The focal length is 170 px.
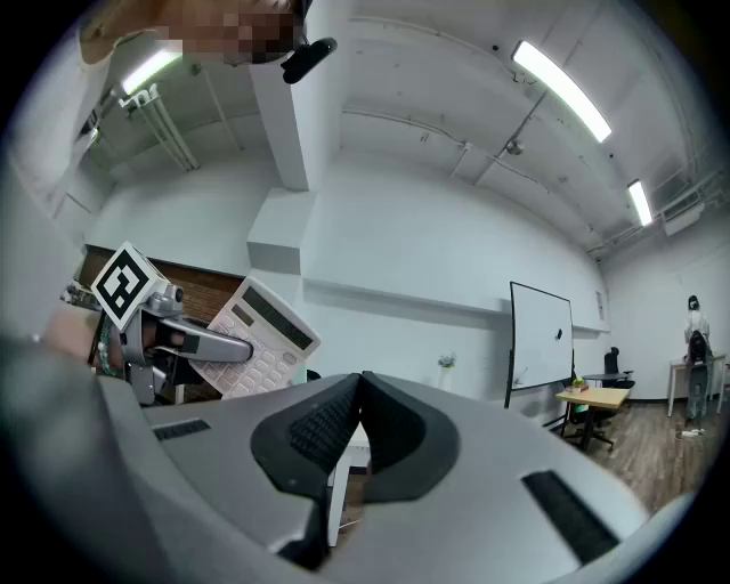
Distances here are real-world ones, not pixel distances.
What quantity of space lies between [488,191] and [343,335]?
8.533 feet

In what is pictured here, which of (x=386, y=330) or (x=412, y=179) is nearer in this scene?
(x=386, y=330)

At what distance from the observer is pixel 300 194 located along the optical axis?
121.8 cm

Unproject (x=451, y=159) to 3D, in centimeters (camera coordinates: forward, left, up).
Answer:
(163.6, -100.2, 154.1)

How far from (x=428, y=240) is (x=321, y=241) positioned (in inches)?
36.60

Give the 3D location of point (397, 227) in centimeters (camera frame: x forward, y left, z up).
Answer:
(145.5, -27.2, 54.1)

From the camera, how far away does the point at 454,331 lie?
4.701 feet

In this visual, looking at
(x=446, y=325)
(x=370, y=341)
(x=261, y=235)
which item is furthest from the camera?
(x=446, y=325)

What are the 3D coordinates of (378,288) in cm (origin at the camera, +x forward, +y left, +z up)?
(127.0, -8.5, 0.7)

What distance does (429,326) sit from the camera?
1412 mm

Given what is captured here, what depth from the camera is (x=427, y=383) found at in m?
1.27

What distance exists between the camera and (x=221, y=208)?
1.33 m

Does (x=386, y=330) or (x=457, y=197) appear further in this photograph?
(x=457, y=197)

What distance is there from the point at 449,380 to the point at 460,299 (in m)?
0.66

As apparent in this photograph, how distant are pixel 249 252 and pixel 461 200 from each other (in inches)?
85.97

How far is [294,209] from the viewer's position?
3.834 feet

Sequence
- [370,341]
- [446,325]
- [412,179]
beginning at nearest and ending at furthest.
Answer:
[370,341], [446,325], [412,179]

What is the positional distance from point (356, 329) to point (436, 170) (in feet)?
6.86

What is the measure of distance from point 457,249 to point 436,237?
241mm

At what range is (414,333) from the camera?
1.38m

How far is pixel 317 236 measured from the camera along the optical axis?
132.2 centimetres

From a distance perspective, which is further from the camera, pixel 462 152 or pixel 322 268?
pixel 462 152

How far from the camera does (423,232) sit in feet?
4.88
